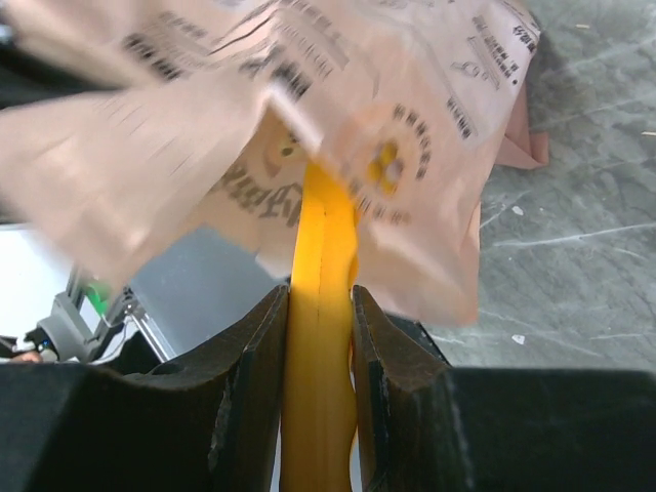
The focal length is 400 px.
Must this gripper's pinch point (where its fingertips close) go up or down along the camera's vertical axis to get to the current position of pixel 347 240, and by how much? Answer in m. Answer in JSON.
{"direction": "up", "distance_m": 0.020}

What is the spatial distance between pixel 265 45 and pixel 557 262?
24.6cm

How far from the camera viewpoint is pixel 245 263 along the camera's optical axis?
49.7 centimetres

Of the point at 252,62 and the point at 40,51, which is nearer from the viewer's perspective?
the point at 252,62

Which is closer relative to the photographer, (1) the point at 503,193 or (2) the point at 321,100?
(2) the point at 321,100

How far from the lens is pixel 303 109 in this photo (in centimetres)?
12.5

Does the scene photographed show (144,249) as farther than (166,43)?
No

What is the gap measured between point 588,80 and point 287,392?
24.6cm

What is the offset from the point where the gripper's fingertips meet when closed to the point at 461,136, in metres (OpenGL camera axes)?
(0.056, 0.061, -0.011)

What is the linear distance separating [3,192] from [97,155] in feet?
0.09

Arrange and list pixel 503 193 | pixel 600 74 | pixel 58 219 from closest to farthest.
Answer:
1. pixel 58 219
2. pixel 600 74
3. pixel 503 193

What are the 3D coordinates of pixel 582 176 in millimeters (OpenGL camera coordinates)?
(158, 43, -255)

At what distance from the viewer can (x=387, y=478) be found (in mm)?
63

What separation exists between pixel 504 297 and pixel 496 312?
0.01m

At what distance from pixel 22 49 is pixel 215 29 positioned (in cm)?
7.8

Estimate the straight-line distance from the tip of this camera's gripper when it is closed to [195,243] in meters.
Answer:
0.44

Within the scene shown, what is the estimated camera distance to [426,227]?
0.15 m

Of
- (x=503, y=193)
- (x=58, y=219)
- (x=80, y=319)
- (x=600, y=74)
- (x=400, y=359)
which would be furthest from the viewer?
(x=80, y=319)

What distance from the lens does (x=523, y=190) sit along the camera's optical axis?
27.9 cm

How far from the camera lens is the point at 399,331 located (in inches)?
3.86

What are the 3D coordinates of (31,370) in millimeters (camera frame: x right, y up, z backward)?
(-26, -11, -34)

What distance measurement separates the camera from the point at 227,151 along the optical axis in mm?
123

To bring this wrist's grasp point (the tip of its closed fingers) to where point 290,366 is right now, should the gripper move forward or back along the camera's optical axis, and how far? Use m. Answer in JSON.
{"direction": "back", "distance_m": 0.029}

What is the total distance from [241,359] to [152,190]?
6.7 centimetres

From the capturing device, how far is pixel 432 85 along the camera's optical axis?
15.1cm

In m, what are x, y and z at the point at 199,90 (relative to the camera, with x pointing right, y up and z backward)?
(-0.044, 0.050, -0.130)

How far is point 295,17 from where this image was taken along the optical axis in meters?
0.14
